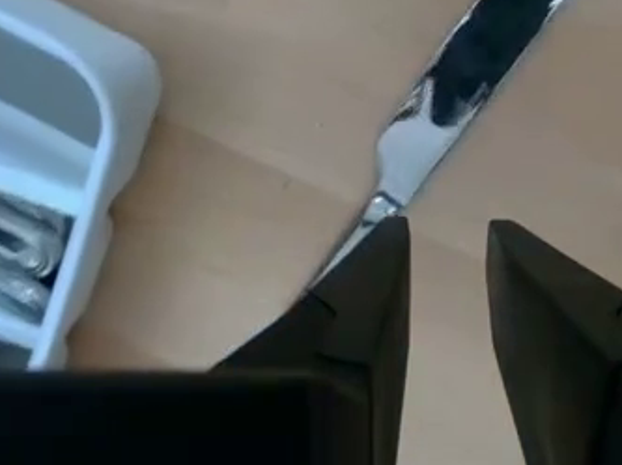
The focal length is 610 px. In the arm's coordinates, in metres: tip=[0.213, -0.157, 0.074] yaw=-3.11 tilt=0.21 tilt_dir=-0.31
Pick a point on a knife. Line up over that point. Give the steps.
Knife: at (501, 4)
Where the gripper would land: (483, 129)
Offset right in the picture: about 0.003 m
Offset up in the picture: about 0.038 m
Picture right, in the arm's axes = (cos(yaw), sin(yaw)) = (cos(-3.11), sin(-3.11)) = (-1.000, -0.032)
Picture up, in the arm's axes = (-sin(yaw), cos(yaw)) = (0.032, -1.000)
Move = offset right * picture right + offset up * picture up = 0.003 * (-1.000, -0.032) + 0.038 * (0.032, -1.000) = (-0.002, -0.038) m
Target = tip + move = (0.213, -0.157) + (-0.002, -0.038) = (0.211, -0.195) m
Length of the move = sqrt((-0.002)^2 + (-0.038)^2) = 0.038 m
Already lined up (within 0.02 m)? 0.038 >= 0.02, so no
